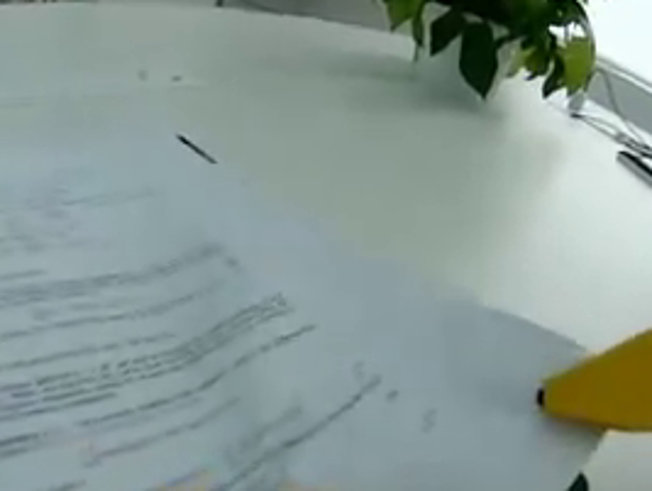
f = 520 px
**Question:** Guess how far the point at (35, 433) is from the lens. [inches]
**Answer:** 4.7 inches

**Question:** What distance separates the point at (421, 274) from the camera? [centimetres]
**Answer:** 26.3 centimetres

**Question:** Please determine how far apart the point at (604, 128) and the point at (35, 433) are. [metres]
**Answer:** 1.222 metres

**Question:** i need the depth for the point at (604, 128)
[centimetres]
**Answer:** 104.5 centimetres

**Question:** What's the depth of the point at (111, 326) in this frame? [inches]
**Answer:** 6.4 inches

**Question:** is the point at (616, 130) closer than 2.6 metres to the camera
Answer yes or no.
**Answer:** yes

